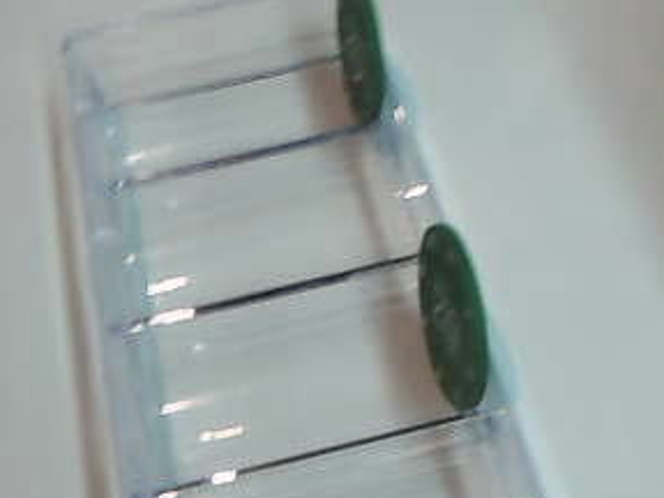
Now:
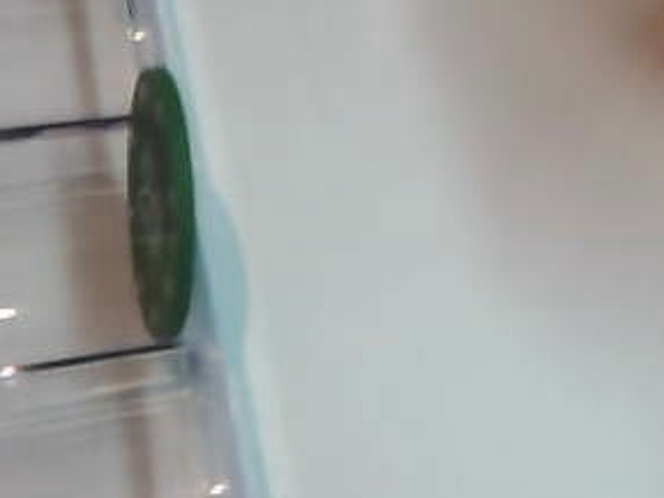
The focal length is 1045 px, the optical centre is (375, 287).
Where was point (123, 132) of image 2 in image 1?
[411, 267]
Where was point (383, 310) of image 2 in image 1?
[616, 373]
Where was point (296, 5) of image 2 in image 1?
[518, 152]
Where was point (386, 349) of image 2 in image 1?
[622, 402]
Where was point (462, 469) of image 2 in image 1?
out of view
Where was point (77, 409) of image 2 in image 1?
[406, 463]
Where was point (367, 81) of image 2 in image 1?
[580, 202]
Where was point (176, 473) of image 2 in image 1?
out of view
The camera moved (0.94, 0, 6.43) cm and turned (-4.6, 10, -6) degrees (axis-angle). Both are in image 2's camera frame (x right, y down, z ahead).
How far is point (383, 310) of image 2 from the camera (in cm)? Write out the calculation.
Match in image 1: (616, 373)
Lens distortion: small
With the camera's turn undone = (616, 373) rotated by (4.6, -10, 6) degrees = (424, 302)
Shift in x = 424 - 383 = 41 px
Pixels from centre = 424 - 375 = 49 px
Depth = (focal length * move right - pixels from centre * move ahead) / shift = (1045 * 0.94 - 49 * 6.43) / 41 = (982.3 - 315.07) / 41 = 667.23 / 41 = 16.3 cm
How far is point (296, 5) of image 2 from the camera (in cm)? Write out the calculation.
Match in image 1: (518, 152)
Lens distortion: small
With the camera's turn undone = (518, 152) rotated by (4.6, -10, 6) degrees = (353, 74)
Shift in y = 74 - 5 = 69 px
Pixels from centre = 74 - 287 = -213 px
Depth = (focal length * move down - pixels from centre * move ahead) / shift = (1045 * 0 - (-213) * 6.43) / 69 = (0 - (-1369.59)) / 69 = 1369.59 / 69 = 19.8 cm
